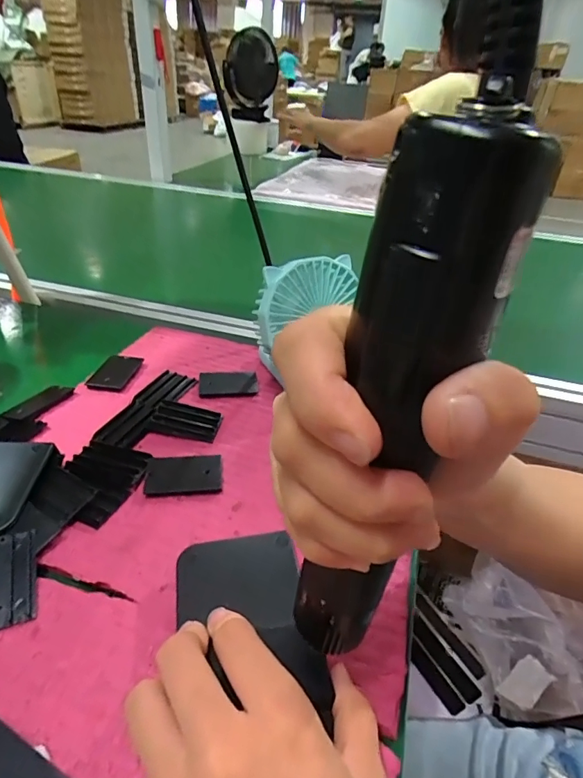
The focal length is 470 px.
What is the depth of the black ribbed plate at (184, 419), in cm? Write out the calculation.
Opposite edges: (151, 414), (219, 429)
Real size ≈ 5.9 cm
Size in the image = √((219 − 151)² + (429 − 414)²) = 70 px
Depth = focal length × real size ÷ size in the image = 470 × 5.9 ÷ 70 = 39.6 cm
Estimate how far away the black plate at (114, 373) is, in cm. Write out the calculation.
Opposite edges: (85, 384), (143, 359)
Real size ≈ 6.1 cm
Size in the image = √((143 − 85)² + (384 − 359)²) = 63 px
Depth = focal length × real size ÷ size in the image = 470 × 6.1 ÷ 63 = 45.5 cm
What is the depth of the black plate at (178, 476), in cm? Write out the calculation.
Opposite edges: (144, 478), (222, 474)
Real size ≈ 5.9 cm
Size in the image = √((222 − 144)² + (478 − 474)²) = 78 px
Depth = focal length × real size ÷ size in the image = 470 × 5.9 ÷ 78 = 35.6 cm
